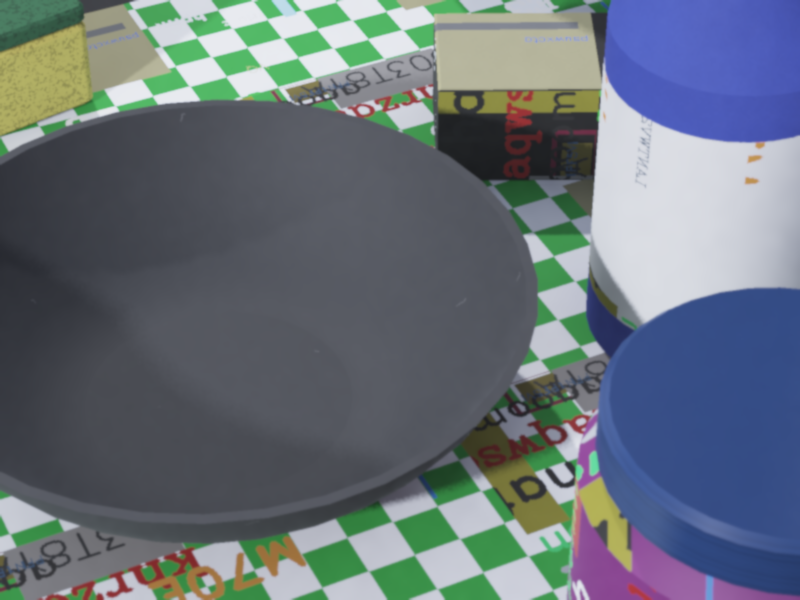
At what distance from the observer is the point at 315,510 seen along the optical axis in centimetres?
49.5

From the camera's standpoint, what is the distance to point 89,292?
602 millimetres

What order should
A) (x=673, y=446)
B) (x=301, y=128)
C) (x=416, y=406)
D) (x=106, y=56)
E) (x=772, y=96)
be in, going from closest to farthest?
(x=673, y=446), (x=772, y=96), (x=416, y=406), (x=301, y=128), (x=106, y=56)

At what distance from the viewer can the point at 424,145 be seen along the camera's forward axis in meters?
0.60

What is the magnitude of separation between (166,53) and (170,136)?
0.10m

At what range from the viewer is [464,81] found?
638 millimetres

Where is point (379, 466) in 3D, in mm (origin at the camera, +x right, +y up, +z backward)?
(-5, -42, -549)

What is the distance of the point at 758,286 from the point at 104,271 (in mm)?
180

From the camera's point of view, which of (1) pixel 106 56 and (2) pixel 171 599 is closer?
(2) pixel 171 599

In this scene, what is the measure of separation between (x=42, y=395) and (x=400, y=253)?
105mm

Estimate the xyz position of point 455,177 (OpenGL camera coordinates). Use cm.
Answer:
(1.5, 3.3, -59.0)

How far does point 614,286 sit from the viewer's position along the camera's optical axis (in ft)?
1.91

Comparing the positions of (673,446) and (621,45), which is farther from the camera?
(621,45)

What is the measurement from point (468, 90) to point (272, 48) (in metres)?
0.10

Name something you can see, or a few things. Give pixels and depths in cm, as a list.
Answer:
- bowl (245, 317): 60.2 cm

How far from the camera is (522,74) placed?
64.1 cm

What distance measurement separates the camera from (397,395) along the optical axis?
57.5 cm

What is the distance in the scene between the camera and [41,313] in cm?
59.2
